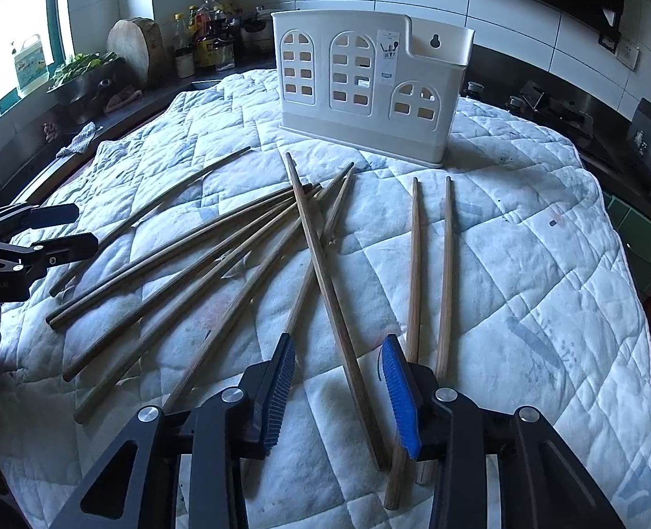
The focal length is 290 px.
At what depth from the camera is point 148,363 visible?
133mm

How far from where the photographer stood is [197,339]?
0.473ft

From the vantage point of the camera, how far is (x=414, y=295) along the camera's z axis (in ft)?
0.525

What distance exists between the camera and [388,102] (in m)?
0.227

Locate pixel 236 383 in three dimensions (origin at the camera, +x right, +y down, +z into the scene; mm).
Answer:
(-45, 60, 131)

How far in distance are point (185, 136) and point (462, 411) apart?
0.401 metres

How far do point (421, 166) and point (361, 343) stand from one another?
7.58 inches

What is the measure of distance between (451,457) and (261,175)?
246 mm

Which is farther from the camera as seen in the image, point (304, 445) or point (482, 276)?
point (482, 276)

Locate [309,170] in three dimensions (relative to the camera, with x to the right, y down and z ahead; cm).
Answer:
(-1.5, -8.4, 24.8)

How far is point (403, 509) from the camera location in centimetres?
9.0

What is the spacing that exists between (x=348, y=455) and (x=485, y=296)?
0.408ft

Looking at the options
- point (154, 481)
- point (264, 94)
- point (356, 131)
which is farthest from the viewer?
point (264, 94)

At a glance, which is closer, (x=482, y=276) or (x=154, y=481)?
(x=154, y=481)

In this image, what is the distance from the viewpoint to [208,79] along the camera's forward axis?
65.5 cm

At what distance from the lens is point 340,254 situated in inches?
7.25

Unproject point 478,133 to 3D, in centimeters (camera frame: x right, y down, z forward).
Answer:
(20.5, -17.9, 32.0)

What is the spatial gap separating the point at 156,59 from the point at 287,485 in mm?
1011

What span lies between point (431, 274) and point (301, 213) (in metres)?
0.095

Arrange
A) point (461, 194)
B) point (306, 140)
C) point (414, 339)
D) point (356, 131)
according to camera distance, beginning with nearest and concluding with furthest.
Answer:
1. point (414, 339)
2. point (461, 194)
3. point (356, 131)
4. point (306, 140)

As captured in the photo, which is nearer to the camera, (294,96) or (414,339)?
(414,339)

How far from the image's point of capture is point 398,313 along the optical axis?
15.7cm

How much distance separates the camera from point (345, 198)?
22.1cm
